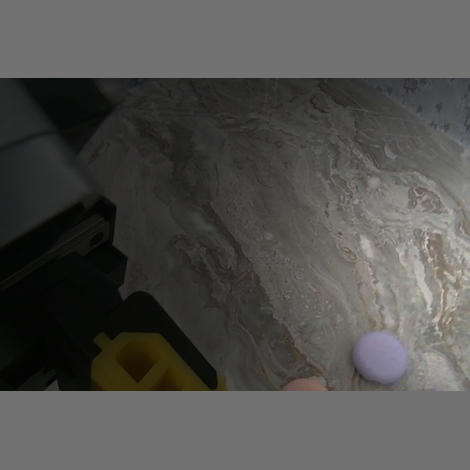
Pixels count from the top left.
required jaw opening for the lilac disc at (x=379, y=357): 0.049m
